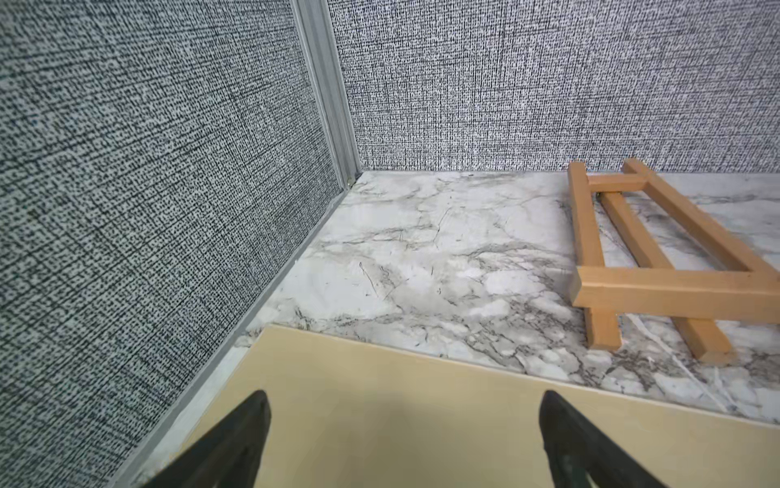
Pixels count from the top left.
Operator: In the approach direction, what's the distance between the fingertips and the wooden easel seen at (x=697, y=297)? Roughly is fine. Answer in a sentence.
Robot: The gripper's remaining advance to be level with the wooden easel seen at (x=697, y=297) is 0.10 metres.
Operator: The wooden easel seen at (x=697, y=297), left or right of the fingertips, and how much? Roughly is fine. Answer in a sentence.
Robot: Measured left/right from the fingertips, the wooden easel seen at (x=697, y=297) sits 0.22 metres right.
